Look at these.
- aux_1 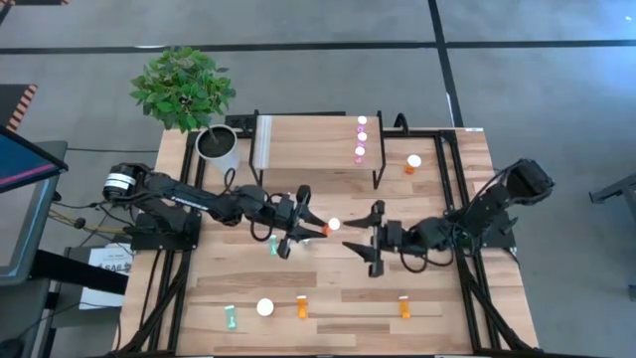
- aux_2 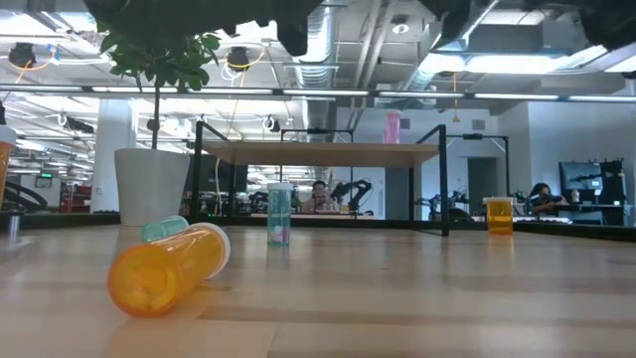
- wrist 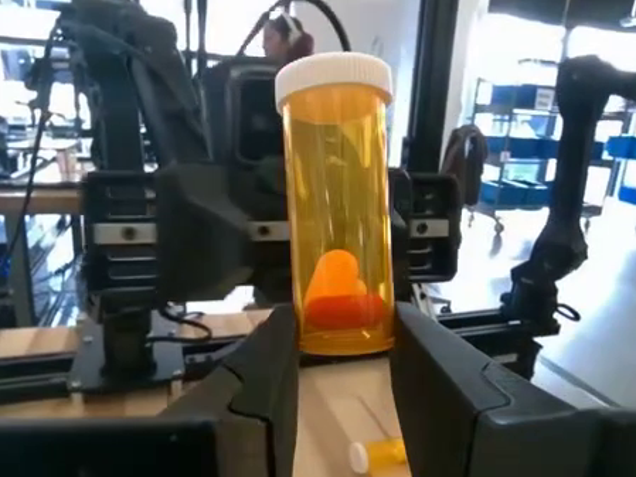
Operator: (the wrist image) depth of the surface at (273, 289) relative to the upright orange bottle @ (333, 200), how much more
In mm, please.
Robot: 123 mm
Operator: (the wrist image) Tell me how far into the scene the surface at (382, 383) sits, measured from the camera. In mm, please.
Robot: 573 mm
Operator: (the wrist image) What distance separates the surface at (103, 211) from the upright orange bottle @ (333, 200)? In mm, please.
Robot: 143 mm
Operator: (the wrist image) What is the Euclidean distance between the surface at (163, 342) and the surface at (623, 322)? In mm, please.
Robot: 3075 mm
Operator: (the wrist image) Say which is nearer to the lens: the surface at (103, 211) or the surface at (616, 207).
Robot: the surface at (103, 211)
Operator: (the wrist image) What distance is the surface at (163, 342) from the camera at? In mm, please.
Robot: 574 mm
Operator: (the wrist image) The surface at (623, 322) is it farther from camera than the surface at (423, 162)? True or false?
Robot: true
